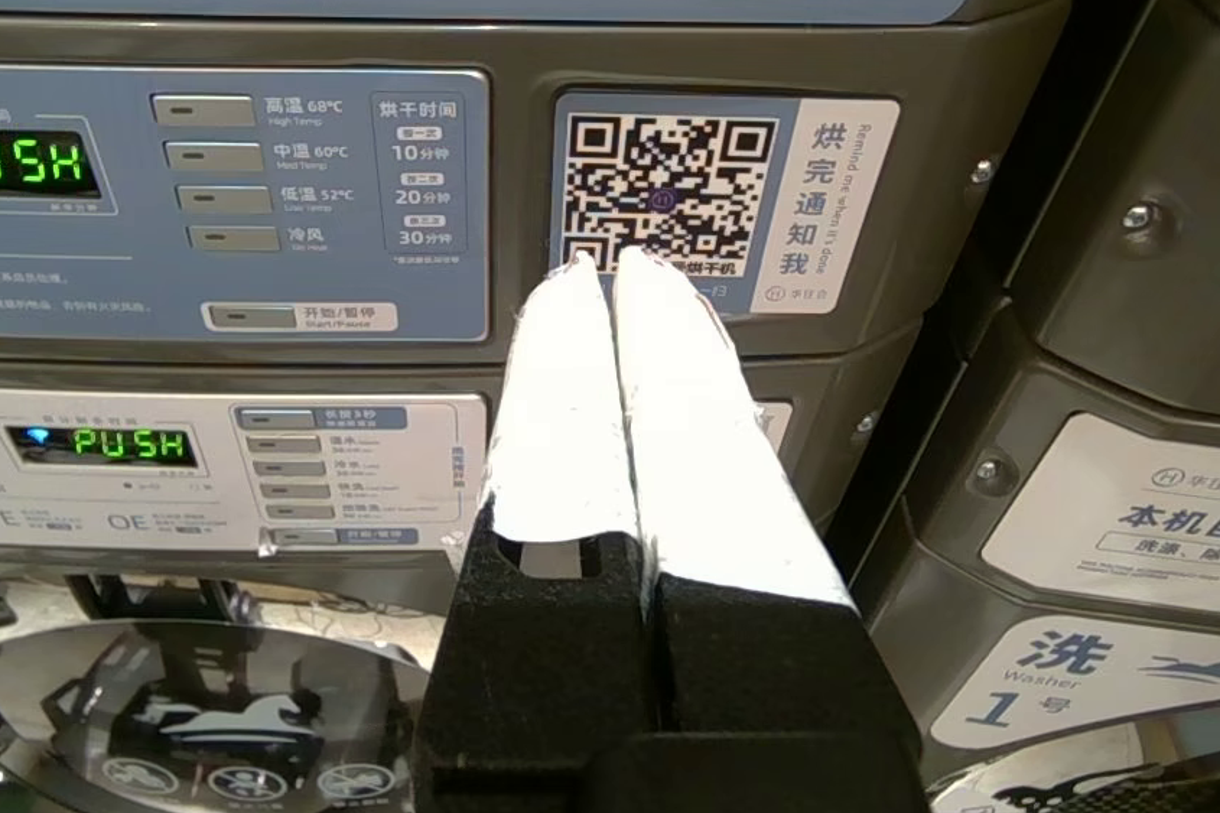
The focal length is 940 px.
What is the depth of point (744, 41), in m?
0.254
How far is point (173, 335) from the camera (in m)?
0.320
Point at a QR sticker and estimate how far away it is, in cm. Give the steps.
Location: (664, 169)
Opposite edges: (565, 188), (763, 198)
Span in the image = √((763 − 565)² + (198 − 188)²) = 198 px
True span ≈ 6.2 cm
Distance = focal length × true span / span in the image = 940 × 6.2 / 198 = 29.4 cm
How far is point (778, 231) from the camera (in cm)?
30.4
